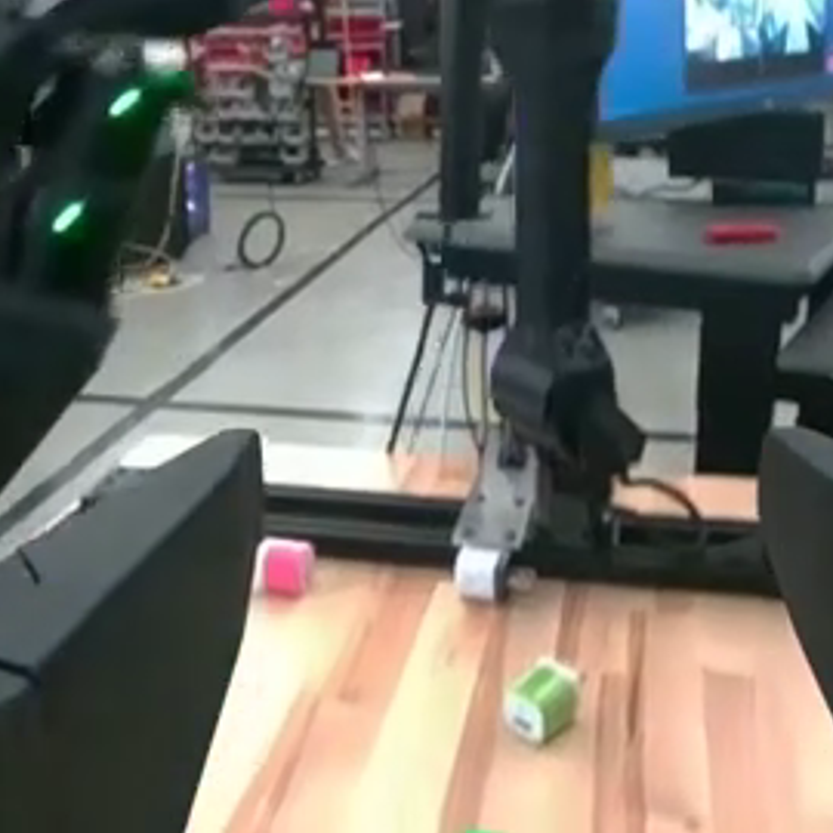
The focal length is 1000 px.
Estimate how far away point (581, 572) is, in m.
0.69
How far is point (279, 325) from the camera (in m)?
4.12
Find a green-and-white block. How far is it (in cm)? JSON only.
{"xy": [544, 698], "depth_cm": 53.9}
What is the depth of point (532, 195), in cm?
64.0
